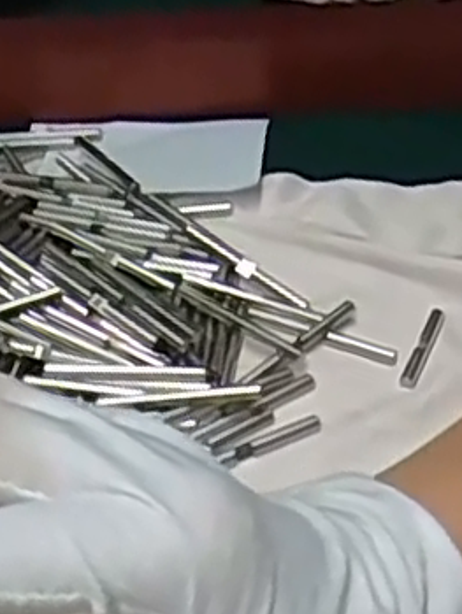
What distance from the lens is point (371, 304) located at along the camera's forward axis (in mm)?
380

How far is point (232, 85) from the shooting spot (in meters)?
0.458

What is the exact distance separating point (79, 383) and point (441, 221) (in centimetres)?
14.9

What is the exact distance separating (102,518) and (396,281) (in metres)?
0.220

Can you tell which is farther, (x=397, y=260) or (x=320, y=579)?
(x=397, y=260)

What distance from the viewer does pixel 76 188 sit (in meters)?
0.413

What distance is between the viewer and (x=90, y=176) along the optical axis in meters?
0.418

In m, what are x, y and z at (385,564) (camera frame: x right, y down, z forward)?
(0.033, 0.055, 0.230)

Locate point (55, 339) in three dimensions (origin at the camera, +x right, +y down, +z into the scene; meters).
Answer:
(-0.059, 0.011, 0.358)

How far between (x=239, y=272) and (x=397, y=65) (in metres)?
0.126

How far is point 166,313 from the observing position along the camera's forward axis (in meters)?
0.367

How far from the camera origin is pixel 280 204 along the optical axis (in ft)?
1.369

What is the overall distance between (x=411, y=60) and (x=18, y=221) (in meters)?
0.177

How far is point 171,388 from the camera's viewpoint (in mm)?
348

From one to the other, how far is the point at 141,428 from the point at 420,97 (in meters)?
0.284

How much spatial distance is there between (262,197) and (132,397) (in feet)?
0.367

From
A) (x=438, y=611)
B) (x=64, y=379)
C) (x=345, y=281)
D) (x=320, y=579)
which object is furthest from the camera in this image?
(x=345, y=281)

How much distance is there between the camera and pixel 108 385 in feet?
1.146

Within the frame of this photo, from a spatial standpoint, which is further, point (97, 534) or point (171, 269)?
point (171, 269)

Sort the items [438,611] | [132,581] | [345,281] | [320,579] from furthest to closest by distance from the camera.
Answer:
[345,281] > [438,611] > [320,579] > [132,581]

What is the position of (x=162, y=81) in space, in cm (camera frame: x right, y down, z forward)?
(-2.9, -9.6, 45.7)

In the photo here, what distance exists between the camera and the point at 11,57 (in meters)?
0.456

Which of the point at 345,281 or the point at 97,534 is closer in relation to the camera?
the point at 97,534
